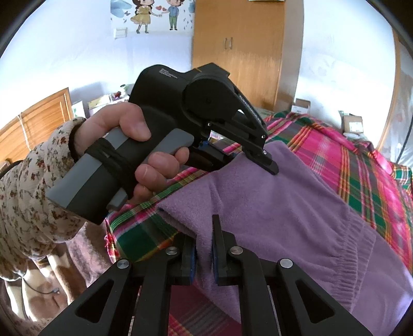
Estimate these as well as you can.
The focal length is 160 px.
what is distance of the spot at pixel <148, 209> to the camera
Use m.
0.190
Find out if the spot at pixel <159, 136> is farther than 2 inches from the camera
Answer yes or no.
yes
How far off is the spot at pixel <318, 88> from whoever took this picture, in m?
1.067
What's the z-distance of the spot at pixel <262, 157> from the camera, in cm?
19.0
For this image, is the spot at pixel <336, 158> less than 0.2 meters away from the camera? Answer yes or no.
no
